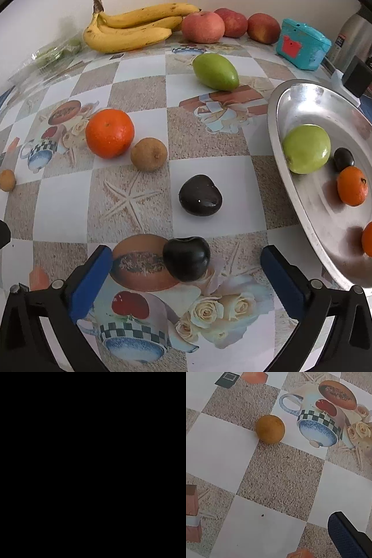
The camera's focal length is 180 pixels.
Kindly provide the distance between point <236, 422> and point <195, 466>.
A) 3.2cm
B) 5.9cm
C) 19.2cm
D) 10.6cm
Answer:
B)
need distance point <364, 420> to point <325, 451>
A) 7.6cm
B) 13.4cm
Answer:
A)
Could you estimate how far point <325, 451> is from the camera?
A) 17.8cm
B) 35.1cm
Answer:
A)
